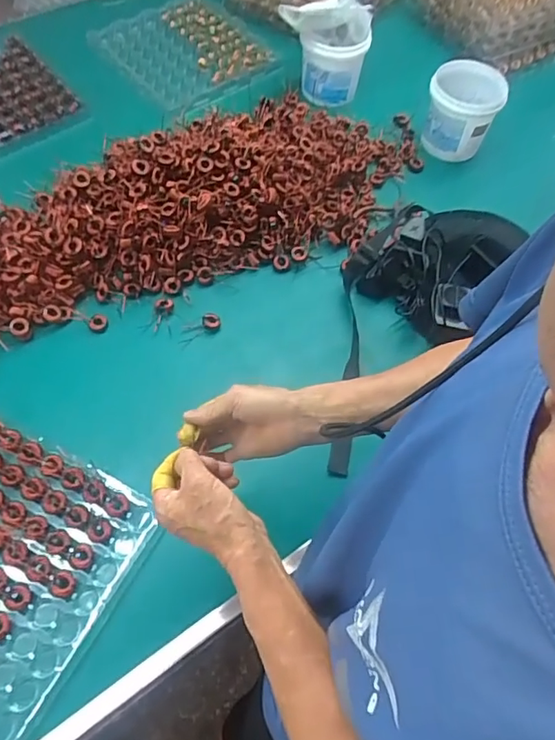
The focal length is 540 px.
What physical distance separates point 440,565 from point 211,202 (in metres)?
0.702

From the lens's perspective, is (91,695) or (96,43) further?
(96,43)

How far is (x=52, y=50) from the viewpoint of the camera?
1037 millimetres

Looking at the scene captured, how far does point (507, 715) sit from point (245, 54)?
3.947ft

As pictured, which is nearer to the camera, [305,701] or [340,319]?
[305,701]

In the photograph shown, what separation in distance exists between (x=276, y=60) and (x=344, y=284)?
1.895 feet

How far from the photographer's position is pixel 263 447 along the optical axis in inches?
21.42

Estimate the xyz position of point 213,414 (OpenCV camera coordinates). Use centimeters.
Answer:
(-6.4, 4.4, 53.8)

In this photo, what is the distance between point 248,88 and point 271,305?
518 mm

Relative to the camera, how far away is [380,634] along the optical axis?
0.285 metres

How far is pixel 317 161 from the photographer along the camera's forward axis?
89.8 cm

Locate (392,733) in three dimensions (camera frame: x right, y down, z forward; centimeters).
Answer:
(5.7, 18.1, 26.9)

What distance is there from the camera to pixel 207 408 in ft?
1.768

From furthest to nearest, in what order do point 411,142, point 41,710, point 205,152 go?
point 411,142 > point 205,152 > point 41,710

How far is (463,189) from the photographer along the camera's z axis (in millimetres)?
987

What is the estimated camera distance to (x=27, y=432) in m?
0.687

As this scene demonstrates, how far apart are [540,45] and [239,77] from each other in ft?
2.150

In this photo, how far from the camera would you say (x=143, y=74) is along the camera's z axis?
3.484ft

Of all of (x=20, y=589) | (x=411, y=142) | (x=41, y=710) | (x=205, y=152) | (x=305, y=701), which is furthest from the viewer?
(x=411, y=142)

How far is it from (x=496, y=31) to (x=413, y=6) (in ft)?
0.790

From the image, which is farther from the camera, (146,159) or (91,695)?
(146,159)

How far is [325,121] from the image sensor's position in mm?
971

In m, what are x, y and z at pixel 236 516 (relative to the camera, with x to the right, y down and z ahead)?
(-0.034, 0.125, 0.458)
